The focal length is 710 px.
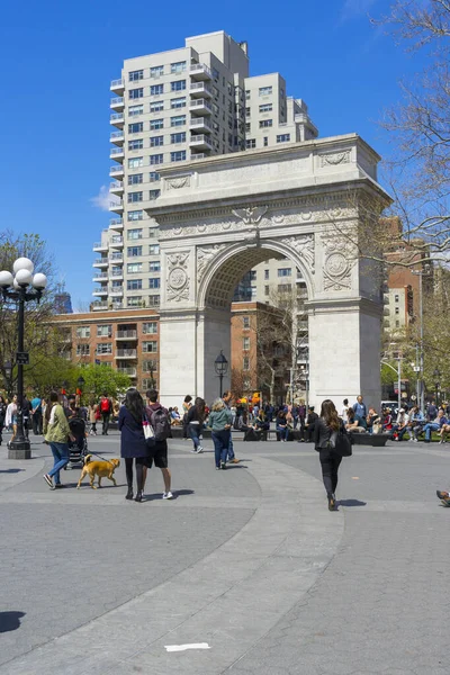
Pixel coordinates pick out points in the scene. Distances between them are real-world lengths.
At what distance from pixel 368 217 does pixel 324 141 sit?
10.0 metres

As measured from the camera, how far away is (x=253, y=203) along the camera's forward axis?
34562 mm

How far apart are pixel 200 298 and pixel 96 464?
24.3m

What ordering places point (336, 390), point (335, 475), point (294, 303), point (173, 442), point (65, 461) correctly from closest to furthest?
point (335, 475)
point (65, 461)
point (173, 442)
point (336, 390)
point (294, 303)

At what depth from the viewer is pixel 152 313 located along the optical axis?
77.0 meters

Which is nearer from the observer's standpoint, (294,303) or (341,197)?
(341,197)

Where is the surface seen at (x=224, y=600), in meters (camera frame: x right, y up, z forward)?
(0.00, -2.13, 5.75)

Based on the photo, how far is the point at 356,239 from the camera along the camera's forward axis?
93.6ft

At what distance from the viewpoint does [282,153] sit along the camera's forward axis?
112ft

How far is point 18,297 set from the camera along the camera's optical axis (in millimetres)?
19141

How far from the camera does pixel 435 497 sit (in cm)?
1141

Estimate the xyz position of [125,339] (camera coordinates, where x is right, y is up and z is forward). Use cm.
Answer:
(-1098, -19, 7831)

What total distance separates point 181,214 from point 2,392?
27012mm

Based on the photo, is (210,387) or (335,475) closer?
(335,475)

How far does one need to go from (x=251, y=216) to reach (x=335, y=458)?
25.6 meters

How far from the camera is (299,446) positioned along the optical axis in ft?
80.3

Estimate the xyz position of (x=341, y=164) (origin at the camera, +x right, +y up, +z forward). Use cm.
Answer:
(538, 797, 3278)

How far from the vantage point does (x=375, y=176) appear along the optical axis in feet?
116

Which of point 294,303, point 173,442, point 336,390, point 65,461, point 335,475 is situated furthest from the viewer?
point 294,303

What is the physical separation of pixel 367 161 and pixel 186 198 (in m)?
9.19

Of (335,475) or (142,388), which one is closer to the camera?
(335,475)

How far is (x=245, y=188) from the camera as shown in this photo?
34.6 m

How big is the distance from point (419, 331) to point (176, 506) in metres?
47.0
